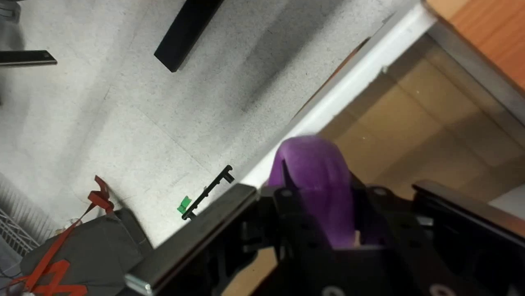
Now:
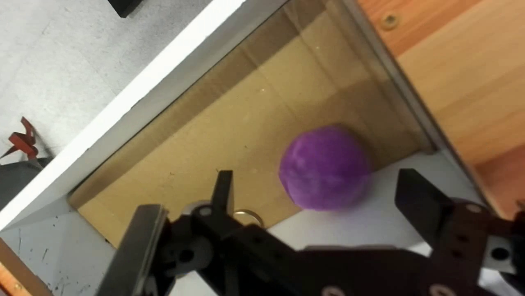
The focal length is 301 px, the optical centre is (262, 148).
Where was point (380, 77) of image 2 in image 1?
[492, 110]
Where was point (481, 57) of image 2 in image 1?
out of view
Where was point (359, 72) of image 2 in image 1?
[465, 107]
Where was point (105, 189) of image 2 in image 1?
hidden
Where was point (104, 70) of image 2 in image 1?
[162, 121]
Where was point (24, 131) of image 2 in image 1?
[99, 188]
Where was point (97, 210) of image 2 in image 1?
hidden
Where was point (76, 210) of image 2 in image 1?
hidden
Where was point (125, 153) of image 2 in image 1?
hidden
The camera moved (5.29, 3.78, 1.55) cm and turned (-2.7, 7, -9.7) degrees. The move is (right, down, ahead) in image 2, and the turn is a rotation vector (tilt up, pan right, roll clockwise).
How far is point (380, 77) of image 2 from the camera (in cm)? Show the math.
Same point in image 1: (492, 110)
Lens distortion: small
Without the rotation = (492, 110) rotated by (2.7, -7, 9.7) degrees = (443, 133)
Parallax in x = 443 - 380 = 63 px
Pixels from centre = 443 - 262 = 181 px
Depth = (focal length * move right - pixels from centre * move ahead) / parallax = (301 * 5.29 - 181 * 1.55) / 63 = (1592.29 - 280.55) / 63 = 1311.74 / 63 = 20.8 cm
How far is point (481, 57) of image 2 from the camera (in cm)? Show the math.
Same point in image 1: out of view, so can't triangulate
Depth ≈ 12.3 cm
